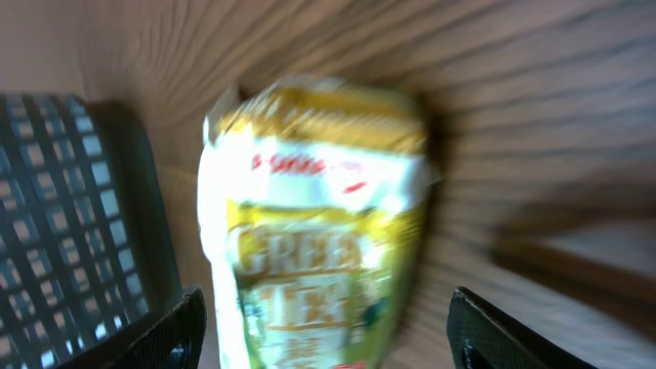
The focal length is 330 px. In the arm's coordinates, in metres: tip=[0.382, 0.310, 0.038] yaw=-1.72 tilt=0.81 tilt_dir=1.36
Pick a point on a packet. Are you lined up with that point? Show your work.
Packet: pixel (319, 246)
Where the gripper would land, going straight down: (367, 276)
Gap right in the image ~ -0.012 m
Gap up in the image ~ 0.010 m
Image right, in the arm's axes = (cos(yaw), sin(yaw)) = (cos(-1.72), sin(-1.72)) = (-0.149, -0.989)
Image up, in the arm's axes = (-sin(yaw), cos(yaw)) = (0.989, -0.149)
Move = gap right * image right + gap up * image up = -0.012 * (-0.149, -0.989) + 0.010 * (0.989, -0.149) = (0.012, 0.010) m
Goal = tip + move = (0.382, 0.310) + (0.012, 0.010) = (0.394, 0.320) m
Length of the move = sqrt(0.012**2 + 0.010**2) = 0.016 m
Lined up (within 0.02 m)? 0.016 < 0.02, so yes
